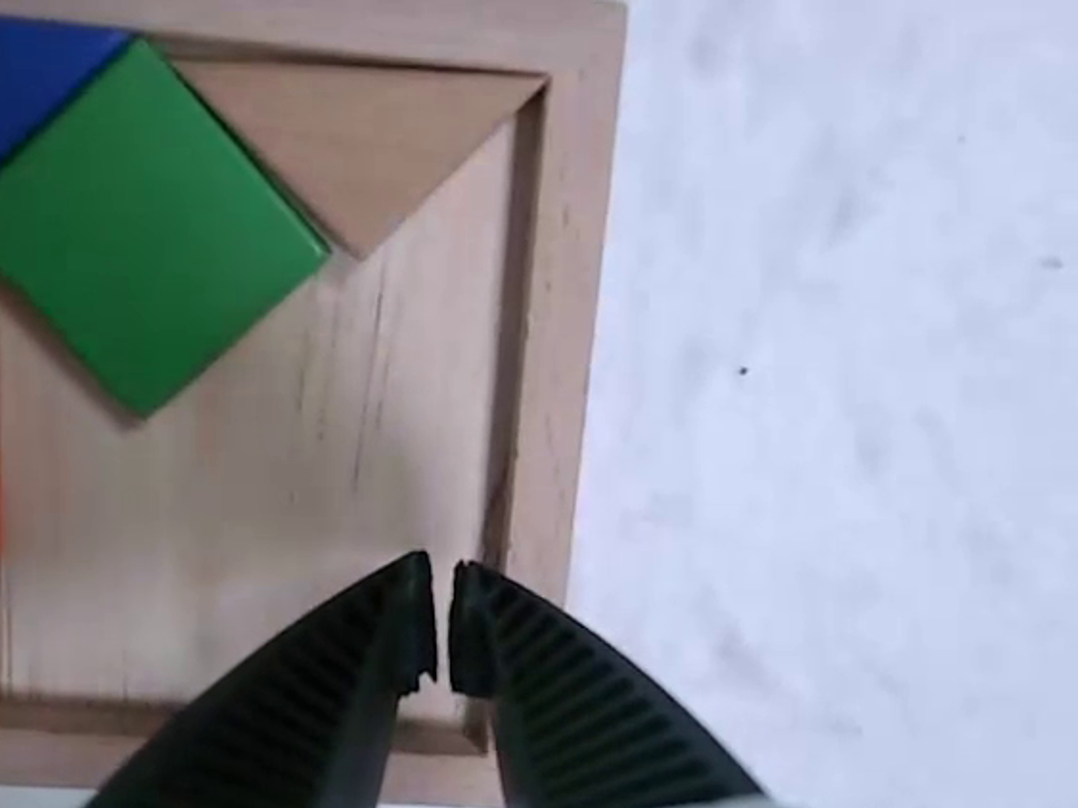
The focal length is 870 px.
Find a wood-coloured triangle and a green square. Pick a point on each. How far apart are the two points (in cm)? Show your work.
Wood-coloured triangle: at (360, 142), depth ≈ 11.4 cm
Green square: at (140, 228), depth ≈ 11.6 cm
Offset in the image plane ≈ 3.1 cm
Depth offset = 11.6 − 11.4 = 0.2 cm
Distance = √(offset in the image plane² + depth offset²) = √(3.1² + 0.2²) = 3.1 cm
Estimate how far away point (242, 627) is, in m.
0.139
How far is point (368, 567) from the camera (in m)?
0.138
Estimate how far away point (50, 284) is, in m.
0.117
